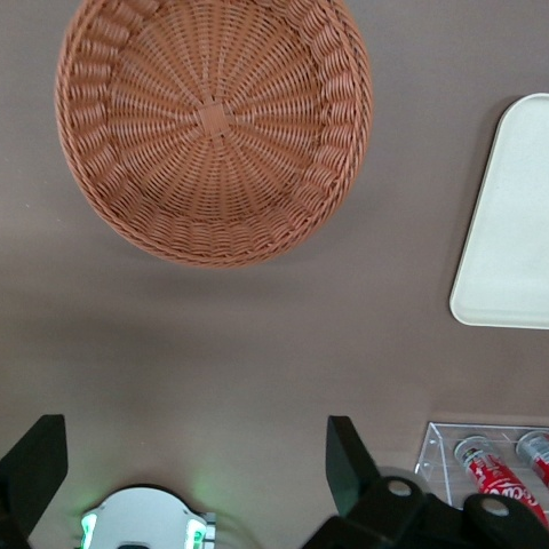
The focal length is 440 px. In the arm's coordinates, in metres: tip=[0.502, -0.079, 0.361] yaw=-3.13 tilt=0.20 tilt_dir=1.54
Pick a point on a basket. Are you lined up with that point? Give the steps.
Basket: at (213, 120)
Spot straight below the gripper: (222, 215)
Gap right in the picture ~ -0.007 m
Gap up in the picture ~ 0.099 m
Picture right, in the arm's axes = (cos(yaw), sin(yaw)) = (cos(-3.13), sin(-3.13)) = (-1.000, -0.012)
Picture up, in the arm's axes = (-sin(yaw), cos(yaw)) = (0.012, -1.000)
Move = gap right * picture right + gap up * picture up = -0.007 * (-1.000, -0.012) + 0.099 * (0.012, -1.000) = (0.008, -0.099) m
New position = tip + move = (0.502, -0.079) + (0.008, -0.099) = (0.510, -0.178) m
Distance to move = sqrt(0.008**2 + (-0.099)**2) = 0.099 m
Lined up (within 0.02 m)? 0.099 >= 0.02, so no
